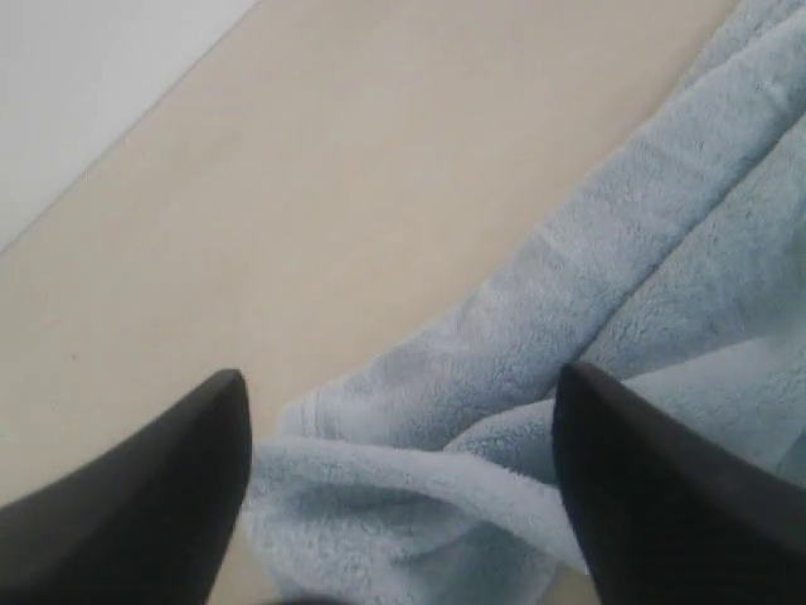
Which direction and how far sideways to align the fingertips with the towel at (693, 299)? Answer in a sentence. Measured left/right from the fingertips, the towel sits 0.107 metres right.
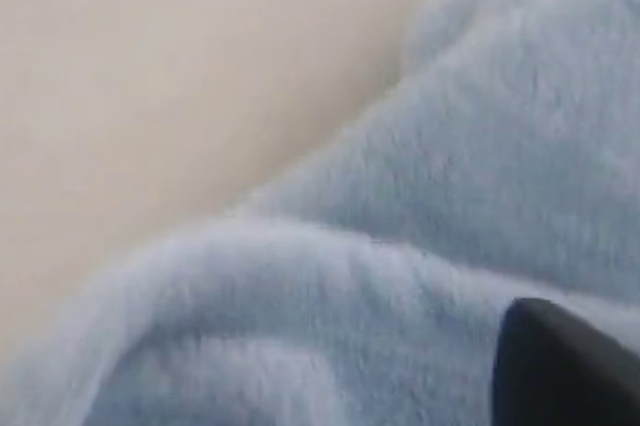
Which direction and how far sideways to align the fingertips with the towel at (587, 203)? Answer in a sentence. Measured left/right from the fingertips, the towel sits 0.074 metres right.
